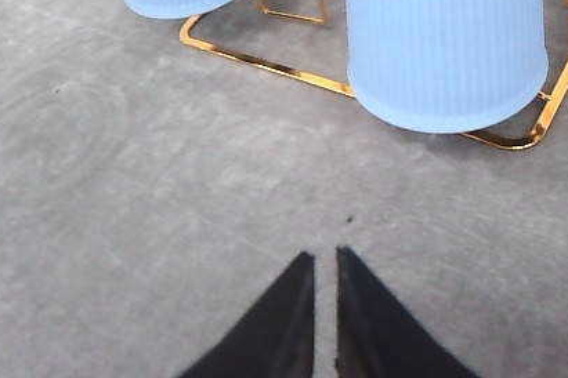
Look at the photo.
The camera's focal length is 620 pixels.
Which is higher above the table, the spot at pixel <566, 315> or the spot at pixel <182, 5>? the spot at pixel <182, 5>
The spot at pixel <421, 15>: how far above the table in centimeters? 8.9 cm
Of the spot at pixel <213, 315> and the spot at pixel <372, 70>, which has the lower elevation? the spot at pixel <213, 315>
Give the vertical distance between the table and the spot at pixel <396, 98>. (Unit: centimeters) 5.4 cm
